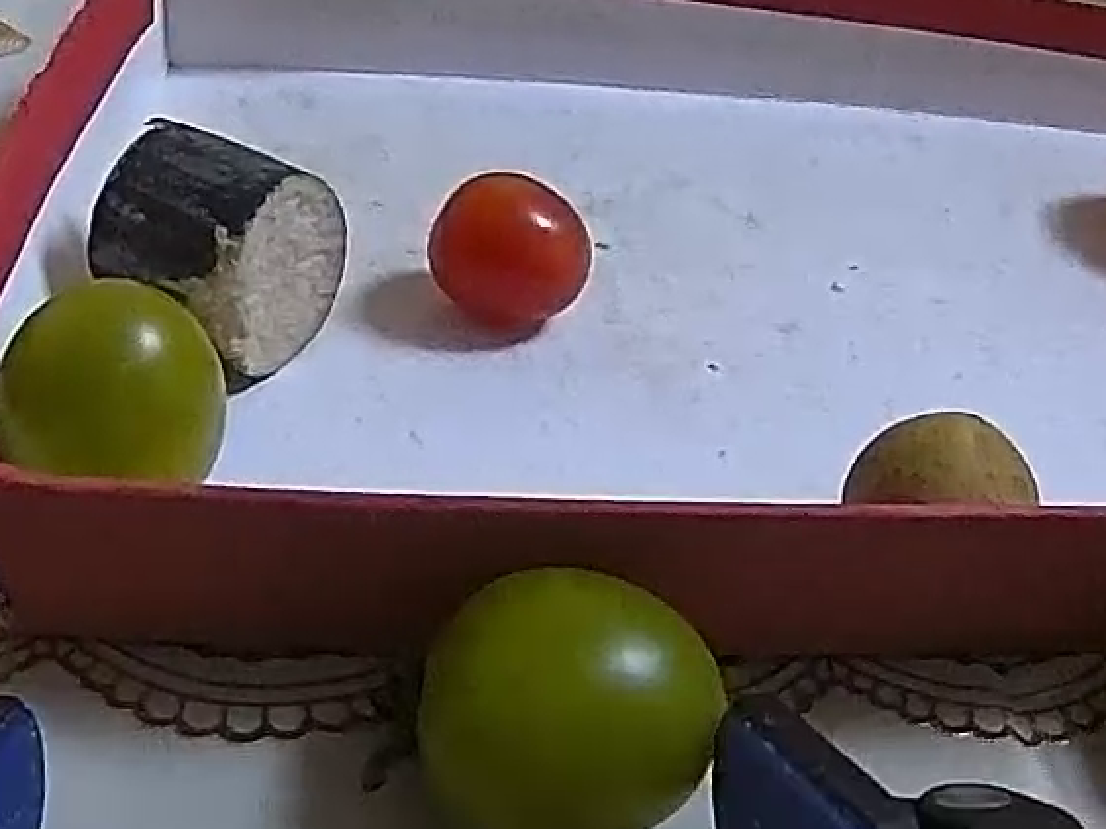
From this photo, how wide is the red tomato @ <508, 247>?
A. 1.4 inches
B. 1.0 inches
B
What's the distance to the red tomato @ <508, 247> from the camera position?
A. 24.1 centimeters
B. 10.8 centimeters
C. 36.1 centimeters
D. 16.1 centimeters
A
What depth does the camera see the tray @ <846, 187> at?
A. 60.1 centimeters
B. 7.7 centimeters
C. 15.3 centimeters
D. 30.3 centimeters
D
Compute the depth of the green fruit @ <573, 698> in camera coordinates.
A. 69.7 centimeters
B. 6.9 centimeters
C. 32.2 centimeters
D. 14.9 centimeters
D
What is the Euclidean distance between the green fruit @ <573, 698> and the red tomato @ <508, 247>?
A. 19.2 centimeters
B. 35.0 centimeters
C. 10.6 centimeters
C
